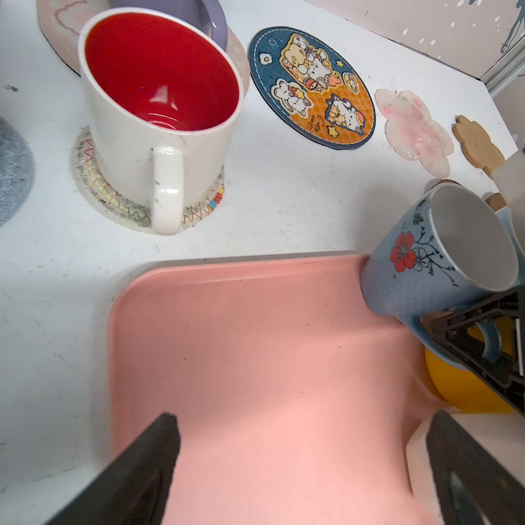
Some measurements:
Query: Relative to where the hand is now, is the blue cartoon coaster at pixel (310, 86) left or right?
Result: Pretty sure it's right.
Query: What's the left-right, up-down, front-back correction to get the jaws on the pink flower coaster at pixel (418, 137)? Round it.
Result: The fingertips need to go 7 inches right, 1 inch up and 16 inches forward.
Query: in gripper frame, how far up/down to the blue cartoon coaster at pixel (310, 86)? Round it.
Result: For the arm to point straight at the blue cartoon coaster at pixel (310, 86), its up/down shift in the gripper's frame is 4 inches up.
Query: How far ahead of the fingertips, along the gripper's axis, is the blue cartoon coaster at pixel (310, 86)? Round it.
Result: 14 inches forward.
